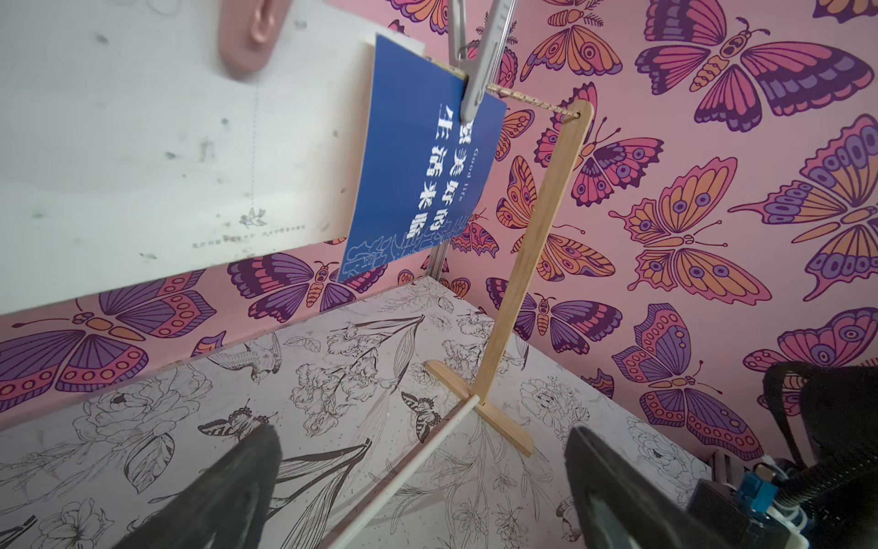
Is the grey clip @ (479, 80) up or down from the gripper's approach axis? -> up
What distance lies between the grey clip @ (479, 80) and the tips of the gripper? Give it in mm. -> approximately 169 millimeters
